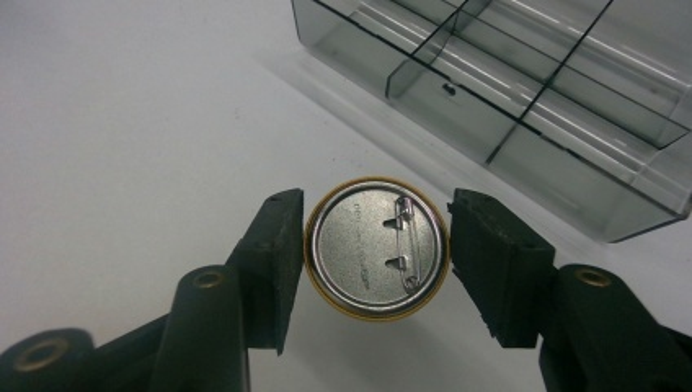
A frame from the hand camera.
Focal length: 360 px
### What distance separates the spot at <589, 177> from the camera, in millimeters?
128 mm

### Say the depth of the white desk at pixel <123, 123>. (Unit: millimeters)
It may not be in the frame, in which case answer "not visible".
185 mm

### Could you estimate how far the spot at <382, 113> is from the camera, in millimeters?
189 mm

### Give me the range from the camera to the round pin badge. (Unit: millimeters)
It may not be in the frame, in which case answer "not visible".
95 mm

